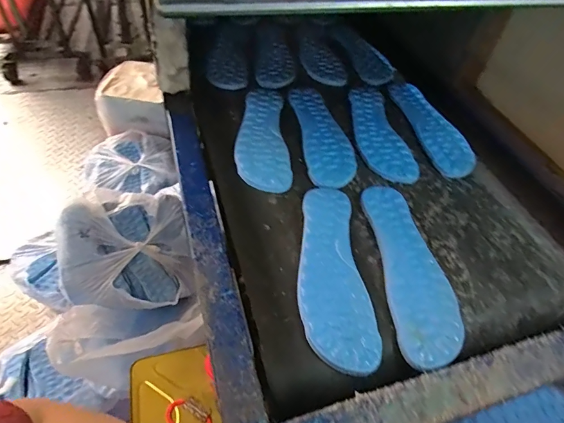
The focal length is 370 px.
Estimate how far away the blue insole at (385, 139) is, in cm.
64.4
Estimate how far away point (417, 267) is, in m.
0.468
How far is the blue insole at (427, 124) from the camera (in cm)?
66.7
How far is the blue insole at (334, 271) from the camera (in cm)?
45.7
